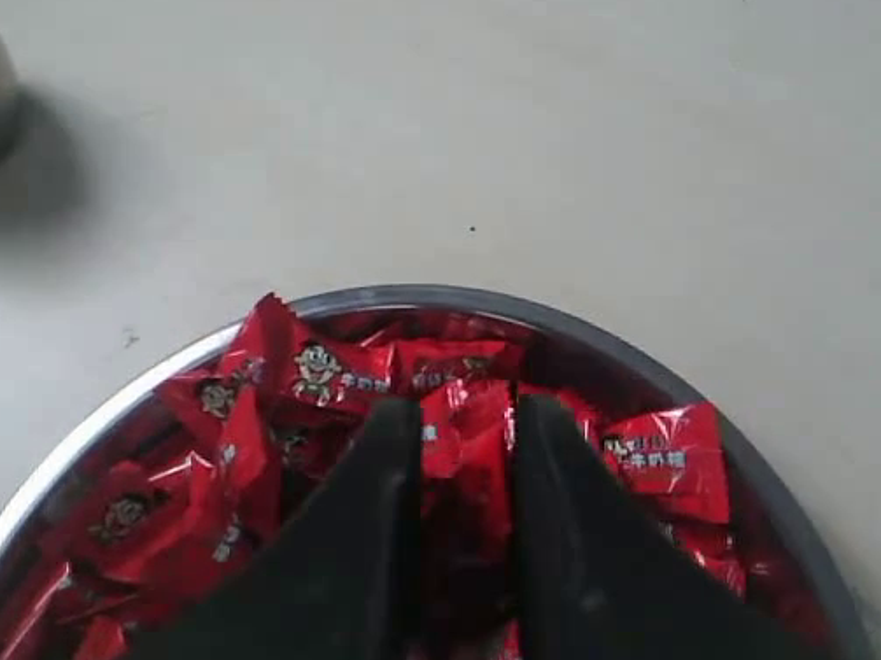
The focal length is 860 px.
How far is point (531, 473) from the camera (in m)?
0.10
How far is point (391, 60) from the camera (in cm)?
35.7
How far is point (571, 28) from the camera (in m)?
0.36
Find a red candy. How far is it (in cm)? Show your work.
Pixel: (664, 452)
Endpoints: (656, 412), (674, 516)
Size in pixels = √((674 - 656)² + (516 - 412)²) = 106 px
Real size ≈ 2.7 cm
Depth = focal length · real size / size in pixels = 860 · 2.7 / 106 = 21.9 cm
